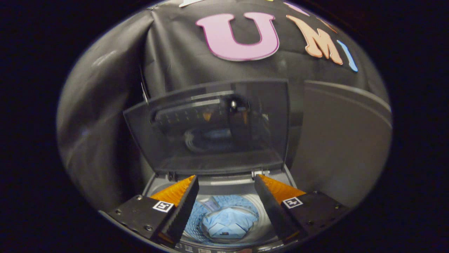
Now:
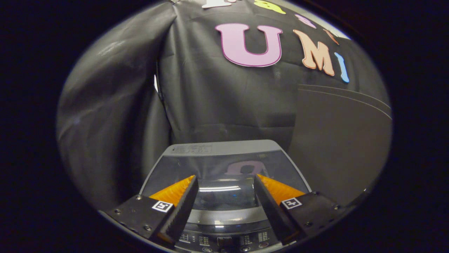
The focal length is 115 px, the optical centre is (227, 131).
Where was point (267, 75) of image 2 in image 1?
[266, 69]
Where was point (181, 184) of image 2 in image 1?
on the gripper
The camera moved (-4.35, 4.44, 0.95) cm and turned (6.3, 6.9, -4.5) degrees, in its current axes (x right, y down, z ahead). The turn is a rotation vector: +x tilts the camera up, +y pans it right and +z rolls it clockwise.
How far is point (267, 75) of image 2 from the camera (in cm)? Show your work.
In image 1: (266, 69)
Lens distortion: too large to triangulate
Depth by eye ≈ 34.4 cm
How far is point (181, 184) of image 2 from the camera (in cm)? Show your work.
In image 1: it moves with the camera, so can't triangulate
Depth by eye ≈ 11.0 cm
